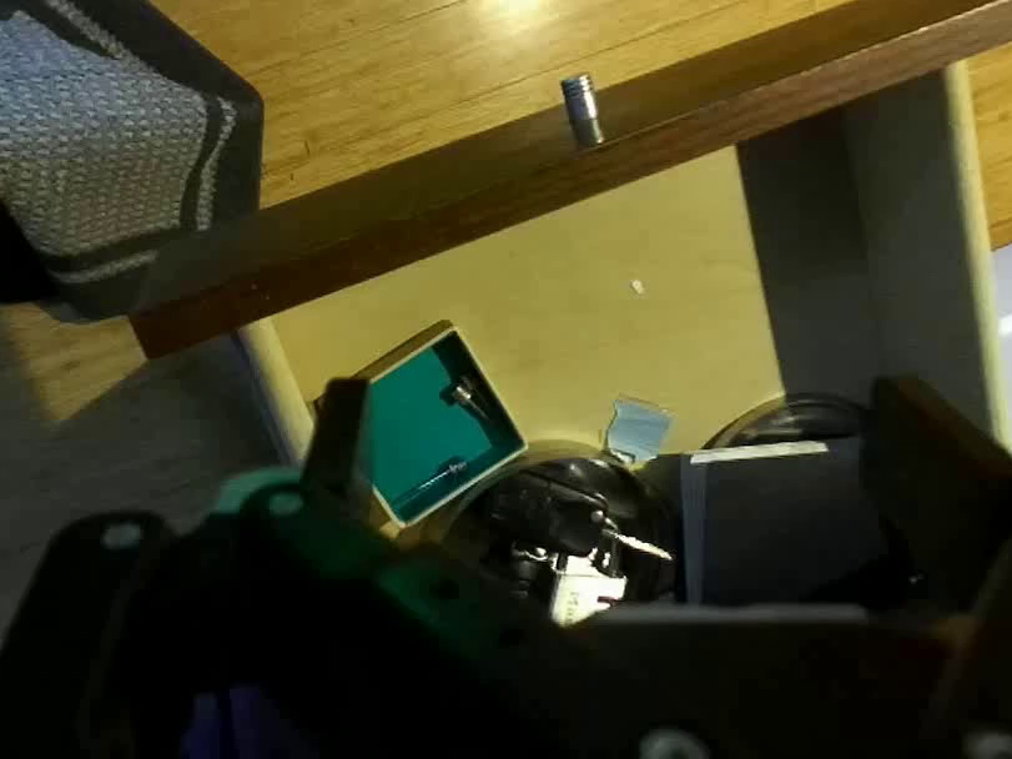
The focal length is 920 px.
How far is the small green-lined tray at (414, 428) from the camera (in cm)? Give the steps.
Actual size ≈ 7.5 cm
Edges: (378, 358), (464, 493)
Size in the image = sqrt((464 - 378)^2 + (493 - 358)^2) = 160 px
Distance from the camera = focal length * actual size / size in the image = 920 * 7.5 / 160 = 43.1 cm
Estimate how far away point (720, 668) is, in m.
0.090
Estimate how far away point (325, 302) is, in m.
0.400
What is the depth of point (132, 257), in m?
1.308
